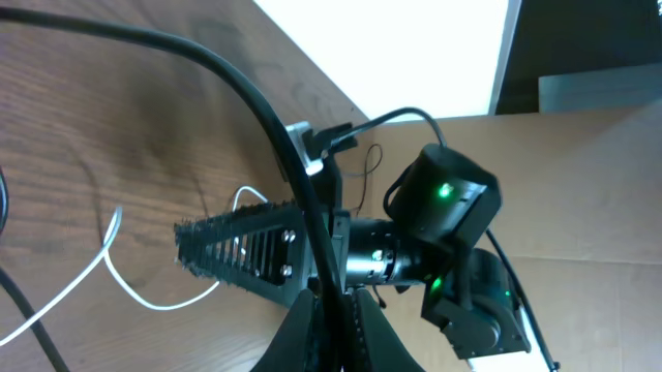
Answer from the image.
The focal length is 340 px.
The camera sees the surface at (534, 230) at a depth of 877 mm.
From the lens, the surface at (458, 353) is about 277 mm away.
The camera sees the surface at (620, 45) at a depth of 758 mm.
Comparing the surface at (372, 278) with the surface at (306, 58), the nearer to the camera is the surface at (372, 278).
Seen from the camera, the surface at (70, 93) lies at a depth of 265 mm.
